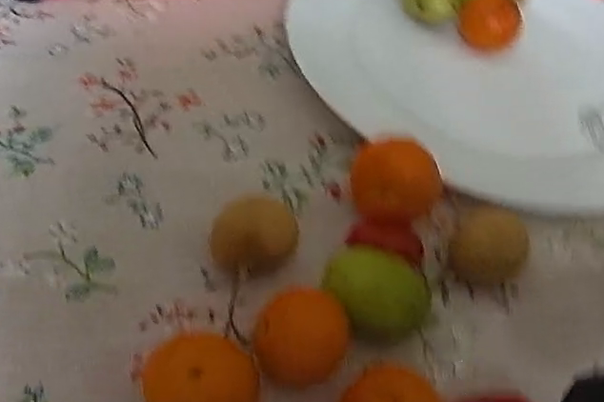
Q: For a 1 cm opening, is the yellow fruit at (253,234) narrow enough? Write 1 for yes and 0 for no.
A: 0
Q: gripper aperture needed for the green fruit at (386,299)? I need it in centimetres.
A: 2.5 cm
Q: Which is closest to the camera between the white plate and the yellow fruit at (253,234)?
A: The yellow fruit
